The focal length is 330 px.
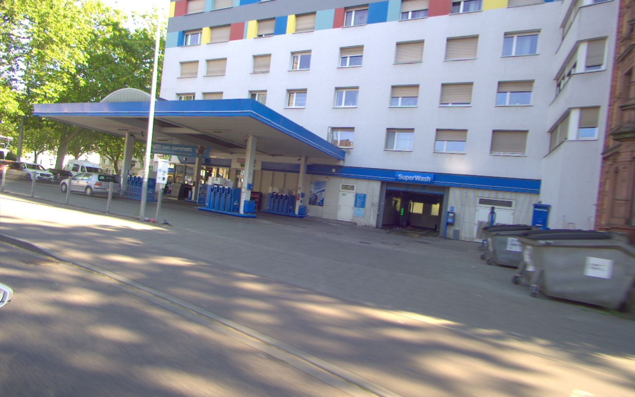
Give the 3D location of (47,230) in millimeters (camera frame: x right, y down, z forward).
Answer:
(-6193, 512, 7456)

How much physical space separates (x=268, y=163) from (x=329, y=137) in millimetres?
6310

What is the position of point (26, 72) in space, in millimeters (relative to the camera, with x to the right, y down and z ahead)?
(-28301, -12538, 31582)

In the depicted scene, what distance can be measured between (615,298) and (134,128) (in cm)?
2355

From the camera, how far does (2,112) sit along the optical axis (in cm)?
3246

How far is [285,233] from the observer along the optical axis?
43.0 feet

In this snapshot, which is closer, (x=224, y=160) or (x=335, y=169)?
(x=335, y=169)

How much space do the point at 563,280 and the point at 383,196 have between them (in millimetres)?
16276

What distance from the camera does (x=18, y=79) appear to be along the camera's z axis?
123 feet

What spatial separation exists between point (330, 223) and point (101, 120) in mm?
14856

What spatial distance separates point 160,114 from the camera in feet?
49.8

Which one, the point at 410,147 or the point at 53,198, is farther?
the point at 410,147

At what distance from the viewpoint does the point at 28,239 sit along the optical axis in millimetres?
6445

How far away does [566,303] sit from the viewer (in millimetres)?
6454

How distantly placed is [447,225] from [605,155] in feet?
27.5

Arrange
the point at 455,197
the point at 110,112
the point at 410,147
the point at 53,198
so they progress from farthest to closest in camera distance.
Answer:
the point at 410,147, the point at 455,197, the point at 110,112, the point at 53,198

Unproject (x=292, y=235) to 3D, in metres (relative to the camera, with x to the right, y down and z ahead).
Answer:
(-1.02, 1.05, 12.81)

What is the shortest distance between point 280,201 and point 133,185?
9.78m

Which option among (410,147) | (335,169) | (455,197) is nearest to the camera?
(455,197)

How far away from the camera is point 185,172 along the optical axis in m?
29.7

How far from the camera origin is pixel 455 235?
789 inches

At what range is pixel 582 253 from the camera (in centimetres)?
618

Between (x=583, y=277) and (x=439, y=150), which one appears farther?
(x=439, y=150)
